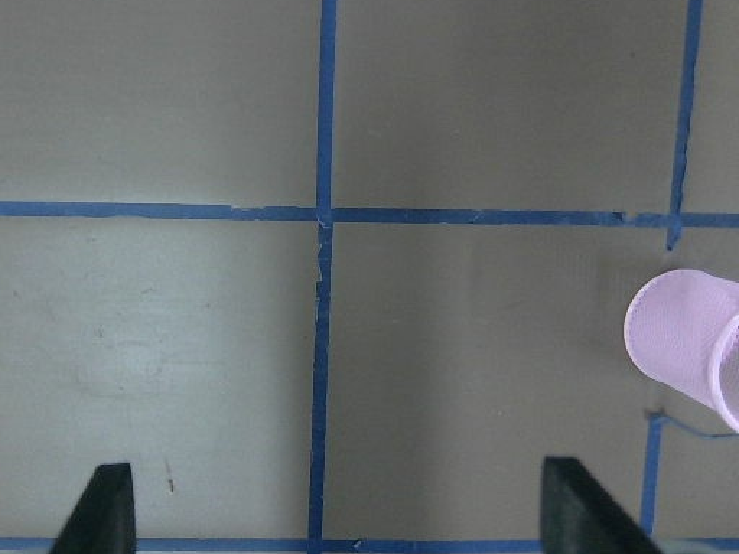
sideways offset of the cup seen at (x=687, y=346) from fingertips = right: 0.23 metres
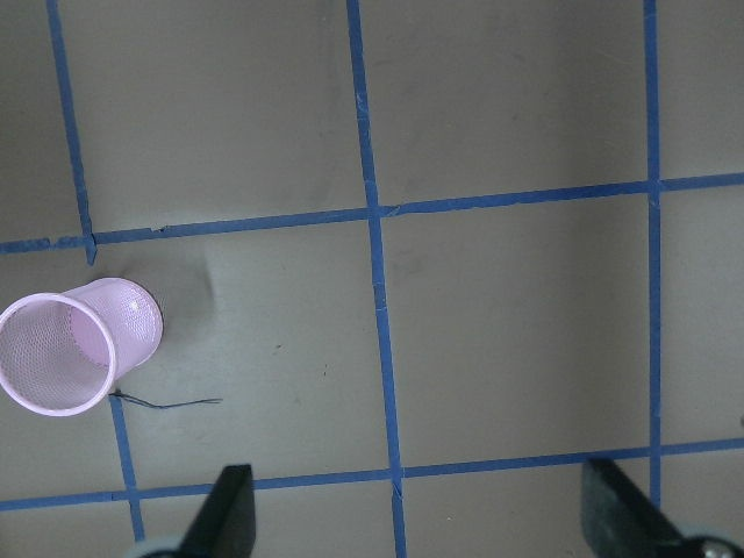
sideways offset of the cup seen at (x=70, y=349) from fingertips = left: 0.27 metres
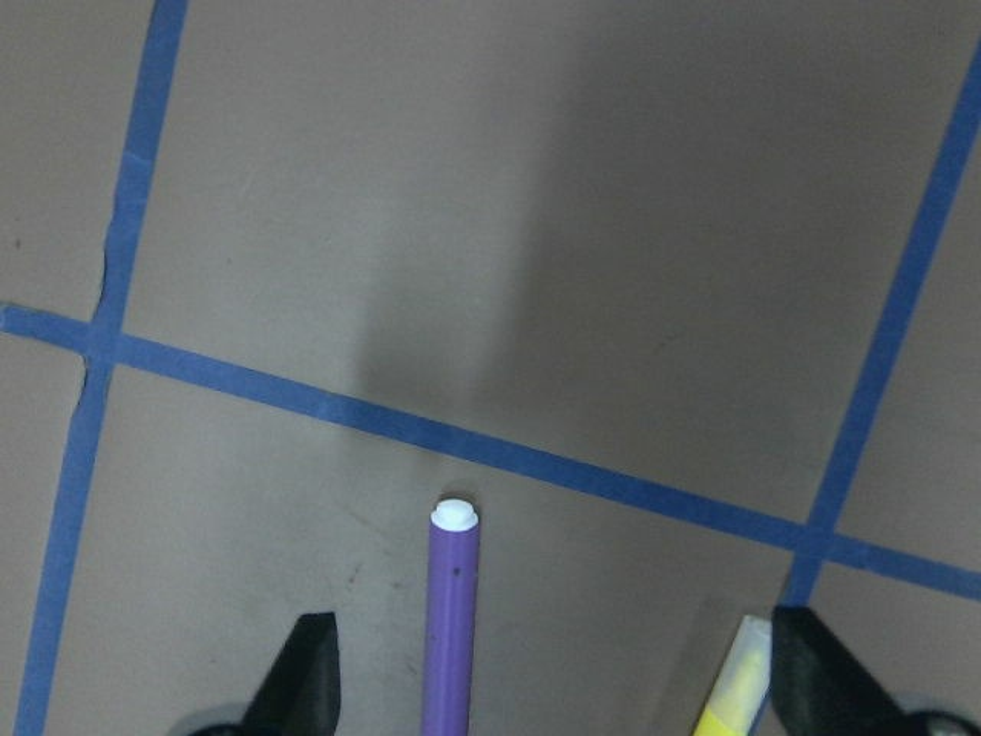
sideways offset of the purple pen seen at (x=449, y=627) from fingertips = left: 0.03 metres
